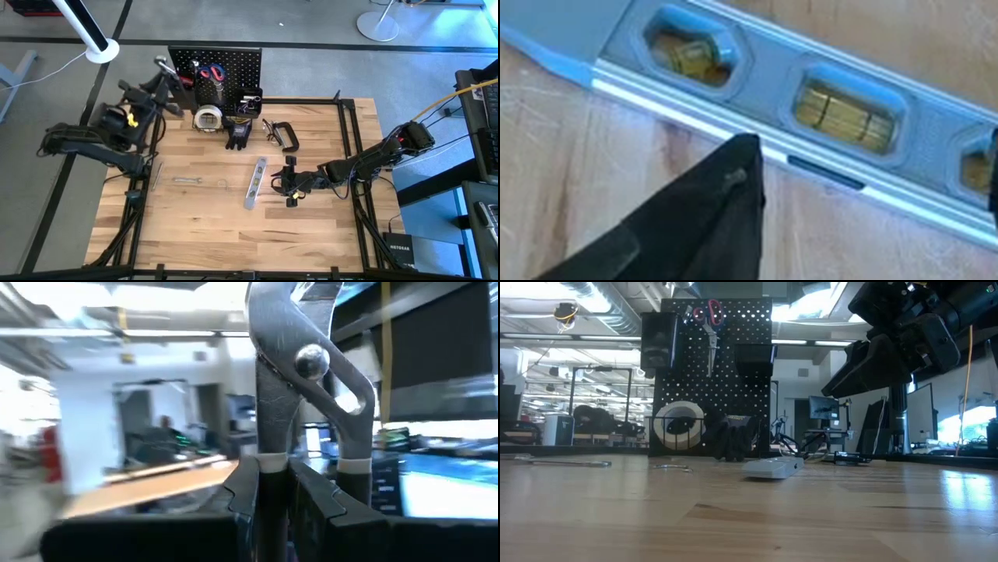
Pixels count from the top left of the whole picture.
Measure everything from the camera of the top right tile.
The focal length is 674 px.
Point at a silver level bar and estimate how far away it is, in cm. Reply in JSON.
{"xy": [775, 99], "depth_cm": 20.8}
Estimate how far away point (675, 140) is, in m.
0.207
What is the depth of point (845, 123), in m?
0.213
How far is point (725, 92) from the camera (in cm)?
20.5
